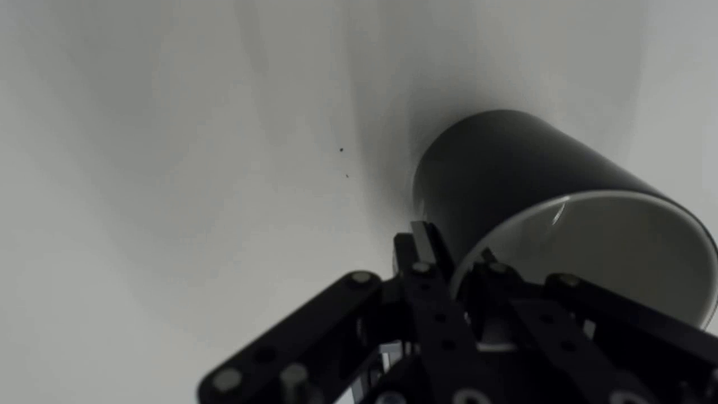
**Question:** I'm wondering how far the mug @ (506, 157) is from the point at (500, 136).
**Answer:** Around 0.7 inches

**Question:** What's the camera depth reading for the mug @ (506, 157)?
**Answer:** Around 5.7 inches

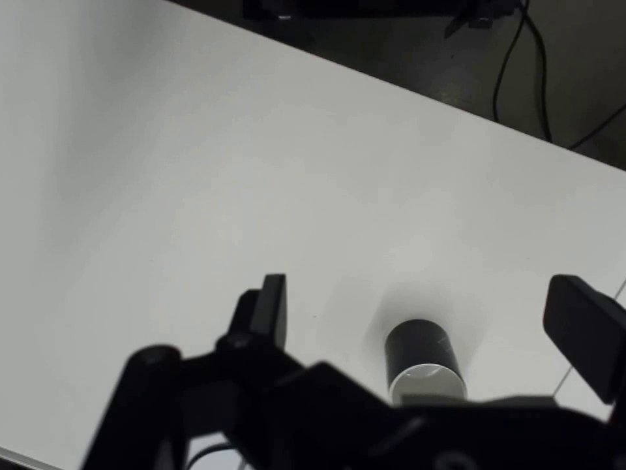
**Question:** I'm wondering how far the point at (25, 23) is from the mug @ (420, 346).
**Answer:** Around 22.4 inches

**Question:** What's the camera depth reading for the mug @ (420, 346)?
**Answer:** Around 20.9 inches

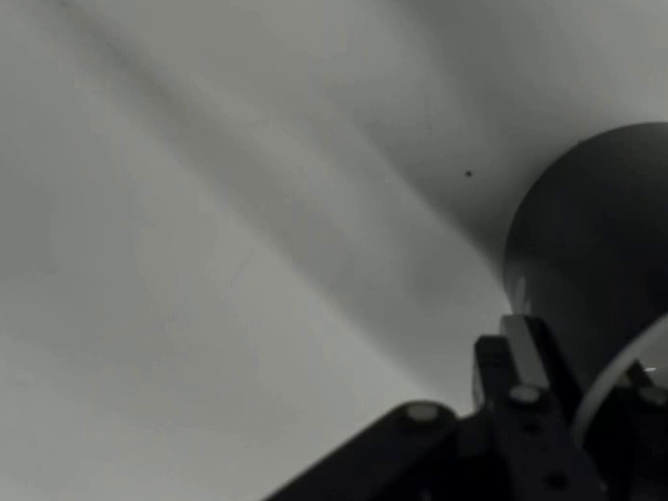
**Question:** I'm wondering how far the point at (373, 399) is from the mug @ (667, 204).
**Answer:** Around 5.2 inches

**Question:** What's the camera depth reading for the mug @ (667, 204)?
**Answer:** Around 5.6 inches

